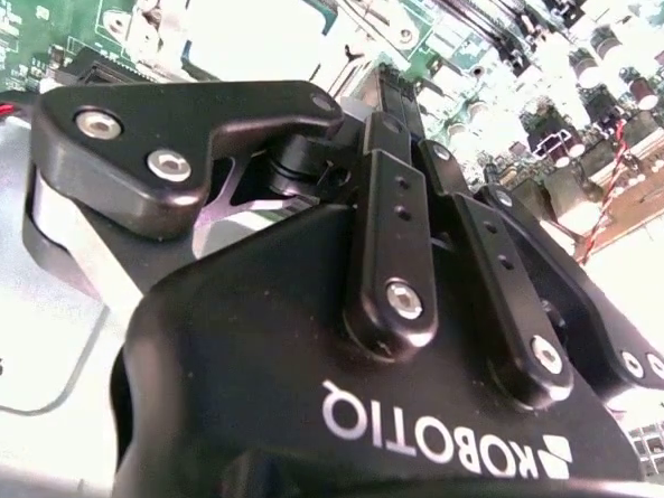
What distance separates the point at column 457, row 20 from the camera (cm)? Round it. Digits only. 16
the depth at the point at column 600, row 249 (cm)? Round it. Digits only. 19
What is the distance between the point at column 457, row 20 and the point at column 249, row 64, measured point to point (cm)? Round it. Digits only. 8
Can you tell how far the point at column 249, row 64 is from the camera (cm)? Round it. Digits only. 17
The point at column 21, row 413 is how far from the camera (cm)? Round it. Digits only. 14
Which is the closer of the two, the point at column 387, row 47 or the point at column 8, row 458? point at column 8, row 458
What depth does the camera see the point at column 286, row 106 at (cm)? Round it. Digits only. 10
